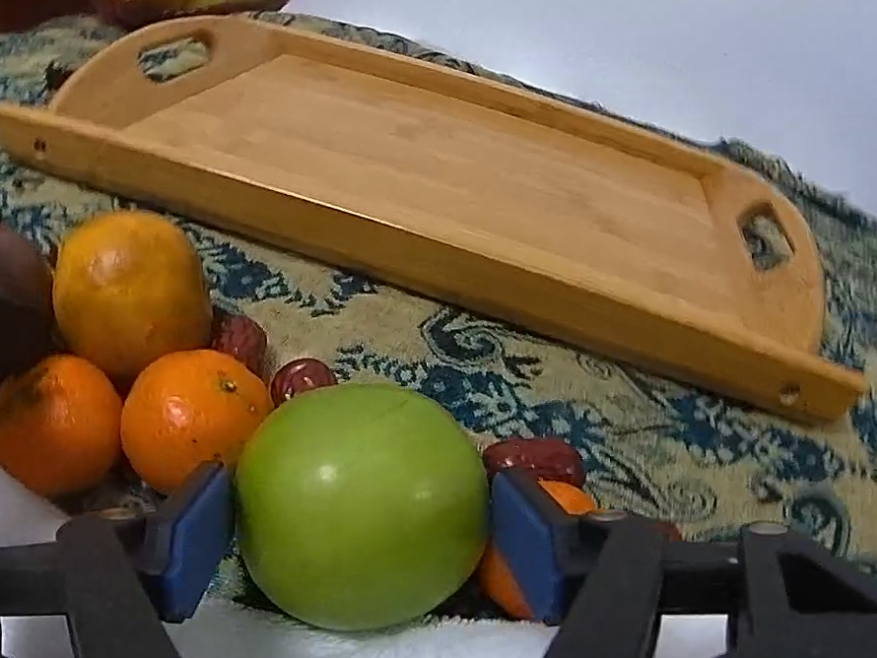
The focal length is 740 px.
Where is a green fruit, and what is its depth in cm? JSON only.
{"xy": [360, 485], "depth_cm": 12.6}
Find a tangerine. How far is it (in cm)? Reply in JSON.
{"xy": [195, 405], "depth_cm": 18.0}
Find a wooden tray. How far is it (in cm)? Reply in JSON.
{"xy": [568, 223], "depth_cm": 34.4}
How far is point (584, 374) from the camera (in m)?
0.26
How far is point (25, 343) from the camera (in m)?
0.19
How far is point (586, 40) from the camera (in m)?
0.73
